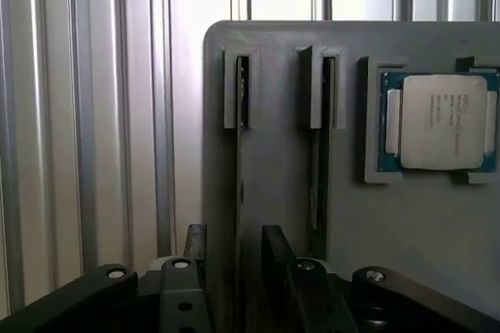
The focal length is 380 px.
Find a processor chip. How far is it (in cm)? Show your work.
Position in the image: (443, 106)
Opposite edges: (443, 75), (443, 169)
Size in the image = 169 − 75 = 94 px
Actual size ≈ 4.2 cm
Distance from the camera = focal length × actual size / size in the image = 380 × 4.2 / 94 = 17.0 cm
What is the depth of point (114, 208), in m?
0.20
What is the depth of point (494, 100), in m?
0.17
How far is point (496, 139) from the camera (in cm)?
17.1
